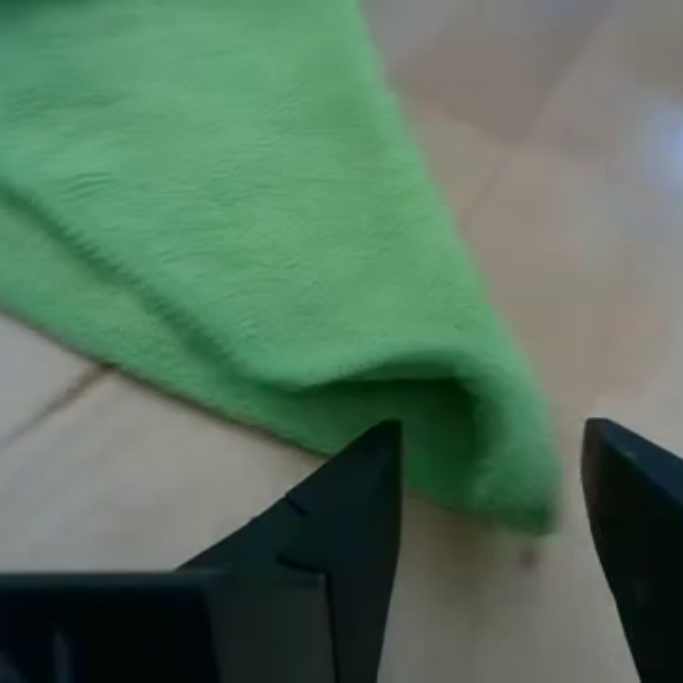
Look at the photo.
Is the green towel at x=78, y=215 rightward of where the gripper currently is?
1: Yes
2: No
2
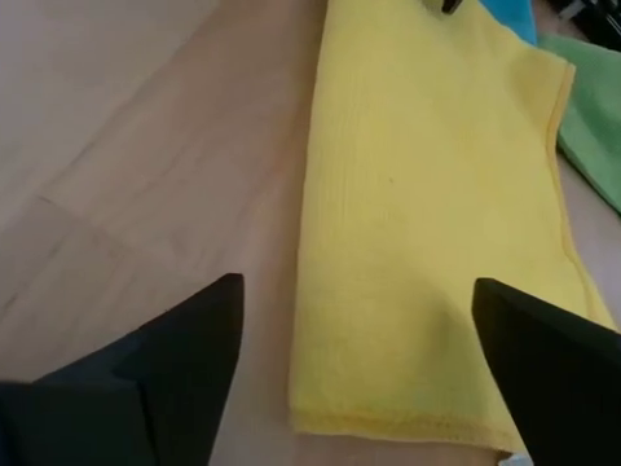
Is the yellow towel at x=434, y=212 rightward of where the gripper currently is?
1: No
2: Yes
2
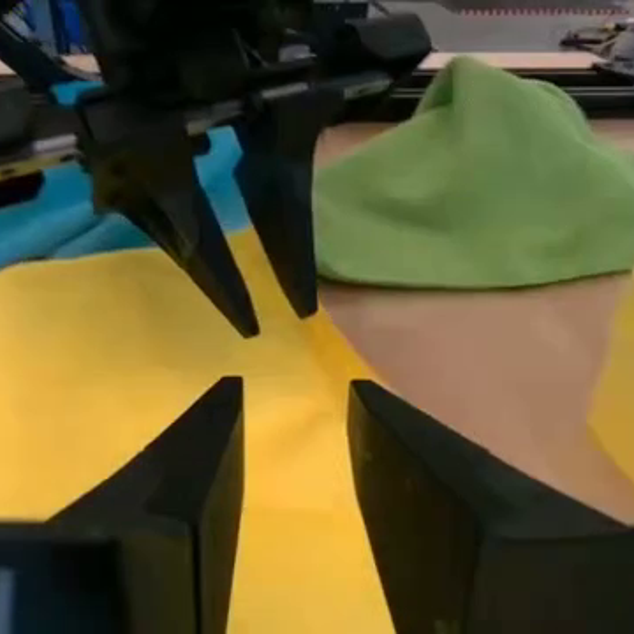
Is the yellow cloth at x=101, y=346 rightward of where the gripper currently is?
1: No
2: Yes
1
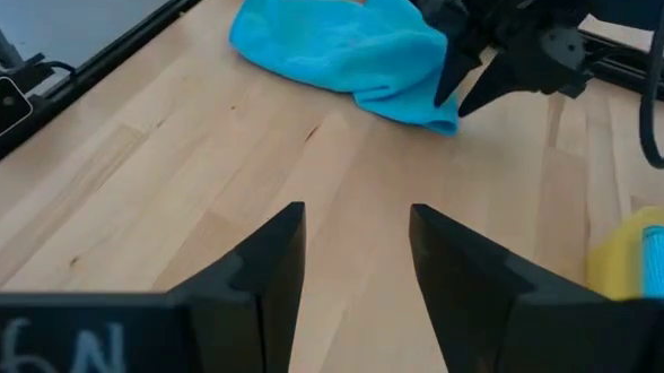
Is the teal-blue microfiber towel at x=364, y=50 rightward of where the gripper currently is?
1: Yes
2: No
1
